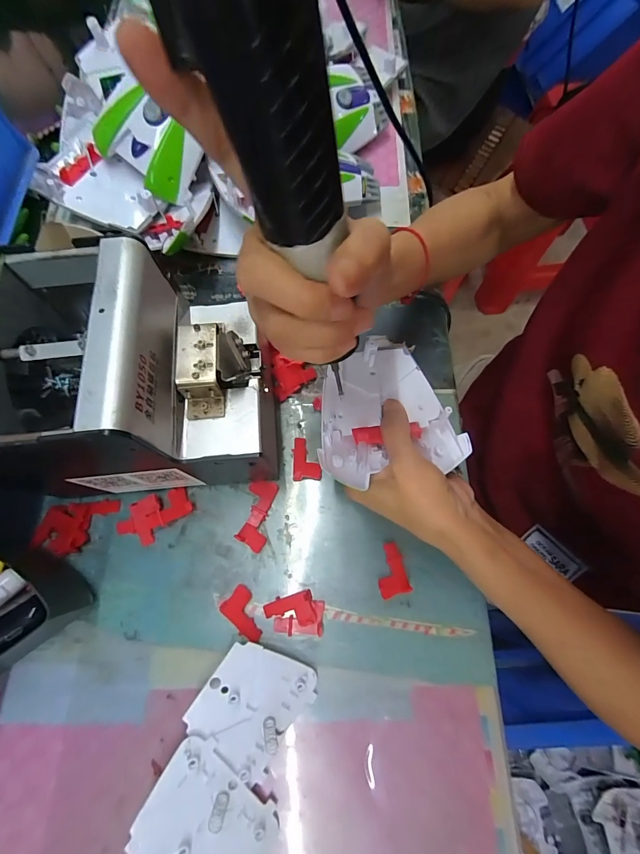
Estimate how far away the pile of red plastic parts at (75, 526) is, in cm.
29.1
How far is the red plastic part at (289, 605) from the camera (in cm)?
26.7
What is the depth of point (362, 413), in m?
0.249
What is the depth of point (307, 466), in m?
0.301
